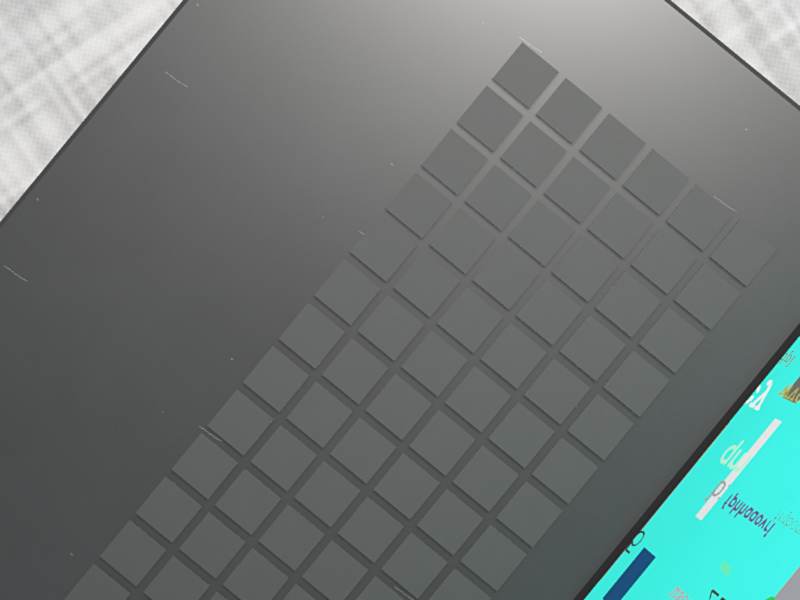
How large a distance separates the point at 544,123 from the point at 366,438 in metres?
0.122

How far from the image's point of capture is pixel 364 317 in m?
0.606

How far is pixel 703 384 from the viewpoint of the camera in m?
0.606

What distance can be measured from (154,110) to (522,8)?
0.130 m

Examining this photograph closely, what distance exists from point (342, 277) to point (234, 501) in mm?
84

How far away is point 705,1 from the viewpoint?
620 mm

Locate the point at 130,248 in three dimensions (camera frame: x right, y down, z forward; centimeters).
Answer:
(-9.1, -1.7, 60.7)

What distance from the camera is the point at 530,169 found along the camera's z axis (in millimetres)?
606

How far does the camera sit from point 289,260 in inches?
23.88

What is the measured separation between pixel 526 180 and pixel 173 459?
152mm

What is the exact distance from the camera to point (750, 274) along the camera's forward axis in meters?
0.605

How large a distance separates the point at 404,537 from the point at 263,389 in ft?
0.227

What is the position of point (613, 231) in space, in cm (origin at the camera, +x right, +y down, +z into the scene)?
(7.2, -2.3, 60.6)

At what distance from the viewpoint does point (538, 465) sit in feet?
1.984

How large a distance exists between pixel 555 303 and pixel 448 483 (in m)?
0.071

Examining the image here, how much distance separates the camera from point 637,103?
1.992 feet

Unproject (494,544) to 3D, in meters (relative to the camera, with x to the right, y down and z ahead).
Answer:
(0.032, 0.083, 0.604)

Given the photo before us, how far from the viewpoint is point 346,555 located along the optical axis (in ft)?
1.982
